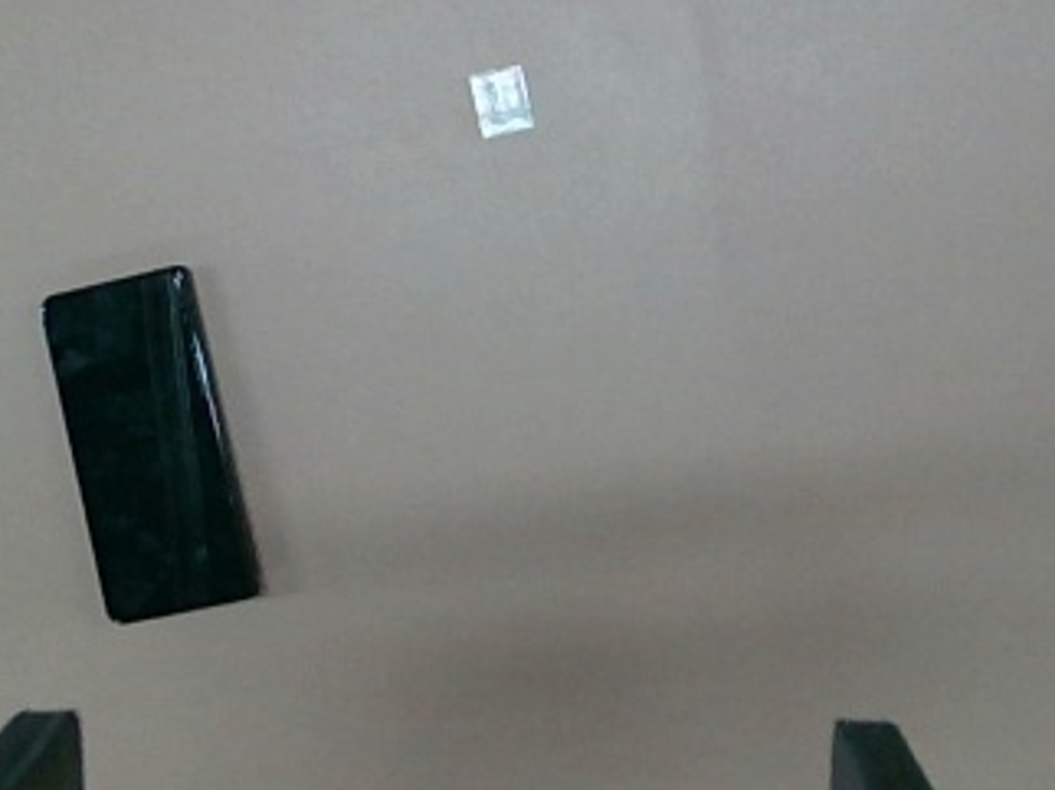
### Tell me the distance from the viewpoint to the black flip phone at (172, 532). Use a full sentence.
The distance between the lens and the black flip phone at (172, 532) is 58.7 centimeters.

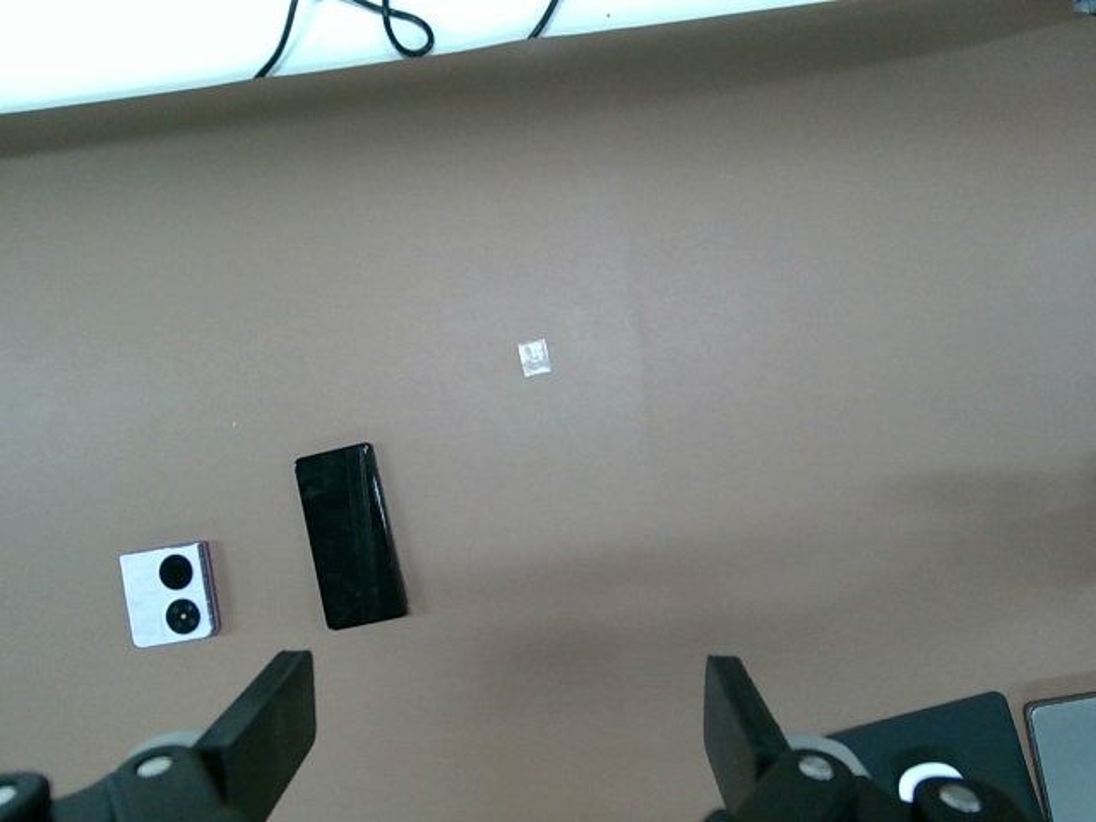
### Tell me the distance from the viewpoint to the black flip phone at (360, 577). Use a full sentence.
The distance between the lens and the black flip phone at (360, 577) is 58.6 centimeters.

